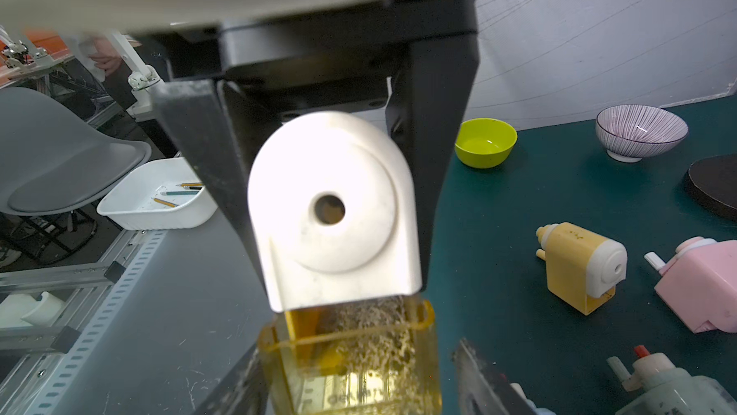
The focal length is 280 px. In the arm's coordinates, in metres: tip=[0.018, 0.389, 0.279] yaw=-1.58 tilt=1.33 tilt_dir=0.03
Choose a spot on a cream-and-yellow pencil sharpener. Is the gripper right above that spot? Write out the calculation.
Cream-and-yellow pencil sharpener: at (584, 257)
Going straight down, the gripper lands at: (360, 356)
Error right in the picture ≈ 0.211 m
Error up in the picture ≈ 0.147 m
Picture right, in the arm's axes = (cos(yaw), sin(yaw)) = (cos(-1.58), sin(-1.58)) = (-0.009, -1.000)
Picture up, in the arm's axes = (-sin(yaw), cos(yaw)) = (1.000, -0.009)
Move = error right × picture right + error up × picture up = 0.211 × (-0.009, -1.000) + 0.147 × (1.000, -0.009) = (0.145, -0.212) m
New position = tip + move = (0.018, 0.389) + (0.145, -0.212) = (0.163, 0.177) m
Distance to move = √(0.145² + (-0.212)²) = 0.257 m
Lined up (within 0.02 m)? 0.257 ≥ 0.02, so no
